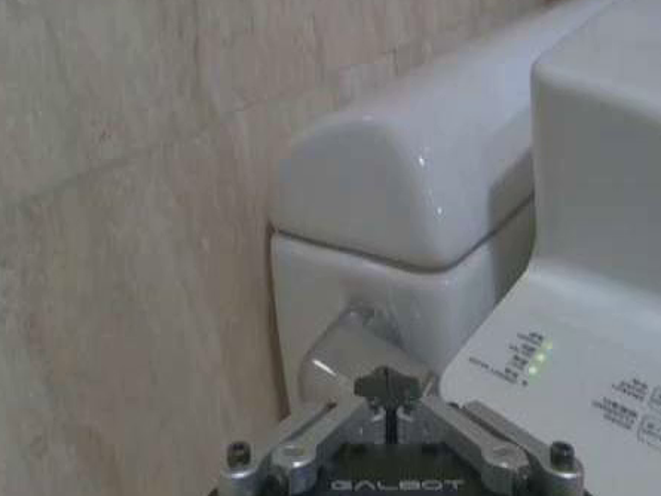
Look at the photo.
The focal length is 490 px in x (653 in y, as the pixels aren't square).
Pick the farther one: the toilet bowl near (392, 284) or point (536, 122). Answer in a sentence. Of the pair the toilet bowl near (392, 284) and point (536, 122), the one farther out is the toilet bowl near (392, 284).
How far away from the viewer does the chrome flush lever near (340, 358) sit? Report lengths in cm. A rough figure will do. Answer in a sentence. Looking through the camera, the chrome flush lever near (340, 358) is about 25 centimeters away.
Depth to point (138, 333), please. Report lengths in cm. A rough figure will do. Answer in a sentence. Point (138, 333) sits 32 centimeters from the camera.
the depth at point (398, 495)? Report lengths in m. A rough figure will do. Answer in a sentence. From the lens, point (398, 495) is about 0.12 meters away.
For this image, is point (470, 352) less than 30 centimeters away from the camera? yes
